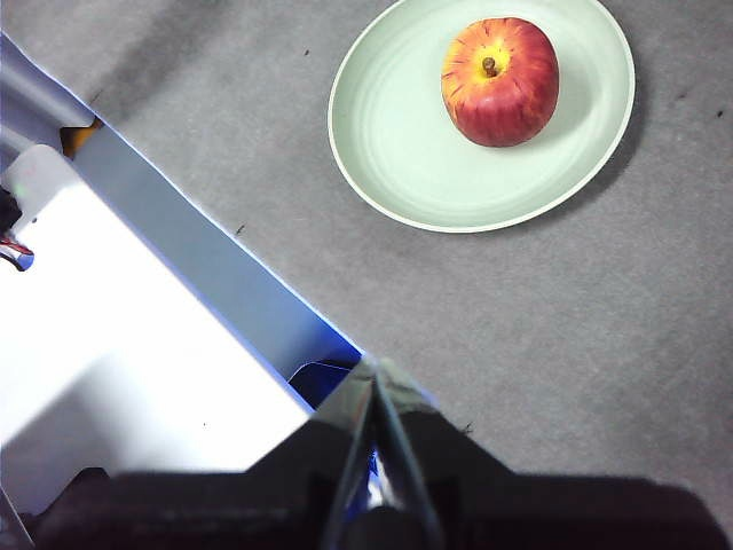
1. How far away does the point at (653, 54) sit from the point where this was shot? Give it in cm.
34.0 centimeters
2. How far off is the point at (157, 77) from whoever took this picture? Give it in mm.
462 millimeters
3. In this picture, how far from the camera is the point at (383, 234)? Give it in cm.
35.7 centimeters
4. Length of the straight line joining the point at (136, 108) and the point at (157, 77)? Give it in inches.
1.3 inches
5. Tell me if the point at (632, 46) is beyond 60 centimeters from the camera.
no
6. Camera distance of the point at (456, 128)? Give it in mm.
361 millimeters
